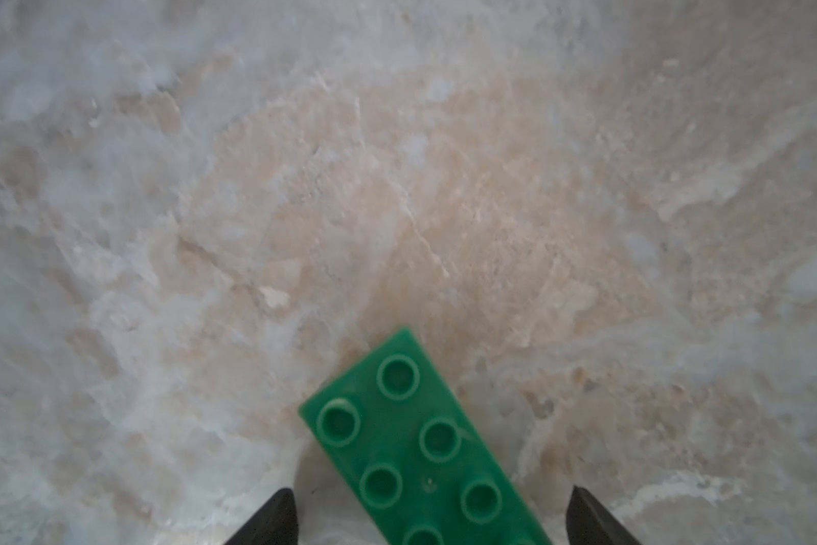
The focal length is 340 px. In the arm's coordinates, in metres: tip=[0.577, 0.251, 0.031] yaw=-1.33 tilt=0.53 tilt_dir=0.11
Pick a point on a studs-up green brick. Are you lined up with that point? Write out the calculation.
Studs-up green brick: at (388, 422)
Where the gripper would land: (428, 503)
Error right in the picture ~ -0.012 m
Error up in the picture ~ 0.024 m
Picture right, in the arm's axes = (cos(yaw), sin(yaw)) = (cos(-1.33), sin(-1.33)) = (0.238, -0.971)
Picture up, in the arm's axes = (-sin(yaw), cos(yaw)) = (0.971, 0.238)
Move = error right * picture right + error up * picture up = -0.012 * (0.238, -0.971) + 0.024 * (0.971, 0.238) = (0.020, 0.017) m
Goal = tip + move = (0.577, 0.251) + (0.020, 0.017) = (0.597, 0.268) m
Length of the move = sqrt(0.020**2 + 0.017**2) = 0.026 m
Lined up (within 0.02 m)? 0.026 >= 0.02, so no
